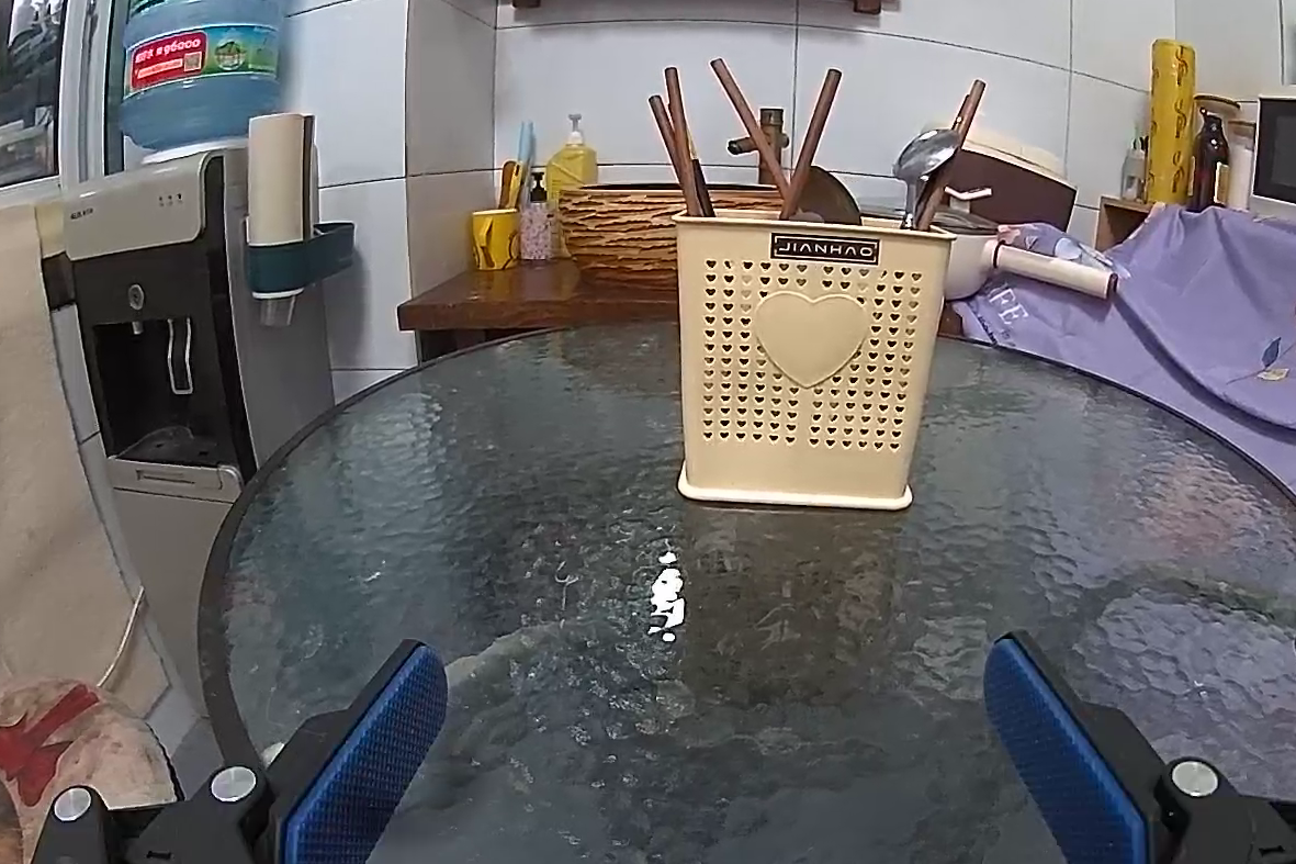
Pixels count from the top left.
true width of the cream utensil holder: 13.0cm.
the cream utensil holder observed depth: 34.3cm.
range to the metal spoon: 35.6cm.
